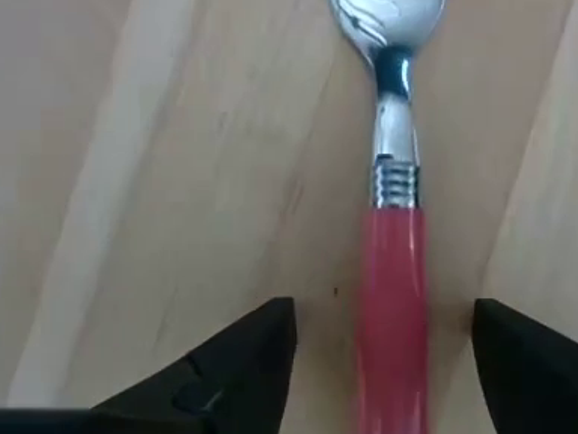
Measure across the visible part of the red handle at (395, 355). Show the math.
Physical size ≈ 1.5 cm
Edges: (358, 355), (426, 355)
Size in pixels = 426 - 358 = 68 px
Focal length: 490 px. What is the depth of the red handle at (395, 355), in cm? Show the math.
Distance = focal length × physical size / size in pixels = 490 × 1.5 / 68 = 10.8 cm
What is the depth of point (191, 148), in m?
0.114
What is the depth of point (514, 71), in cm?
11.2
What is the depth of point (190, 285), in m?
0.115
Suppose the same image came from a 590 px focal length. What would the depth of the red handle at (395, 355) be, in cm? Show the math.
Distance = focal length × physical size / size in pixels = 590 × 1.5 / 68 = 13.0 cm
